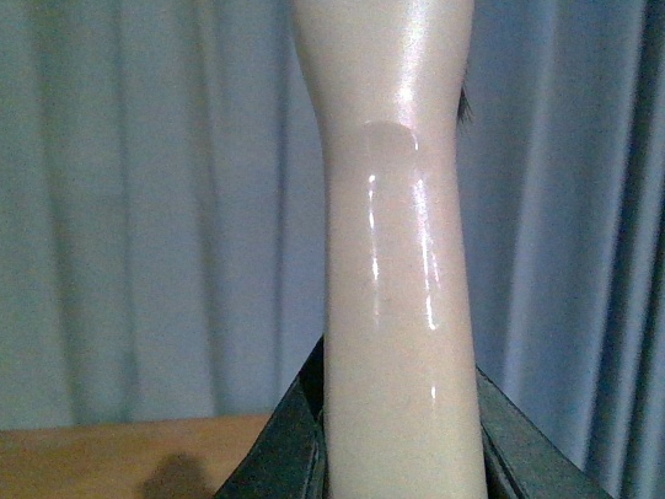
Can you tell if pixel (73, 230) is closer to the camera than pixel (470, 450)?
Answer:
no
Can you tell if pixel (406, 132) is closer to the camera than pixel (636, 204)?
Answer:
yes
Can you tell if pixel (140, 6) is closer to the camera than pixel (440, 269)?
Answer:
no
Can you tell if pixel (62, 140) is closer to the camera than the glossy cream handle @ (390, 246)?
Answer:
no
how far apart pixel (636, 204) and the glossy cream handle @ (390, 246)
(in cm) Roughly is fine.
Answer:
75 cm
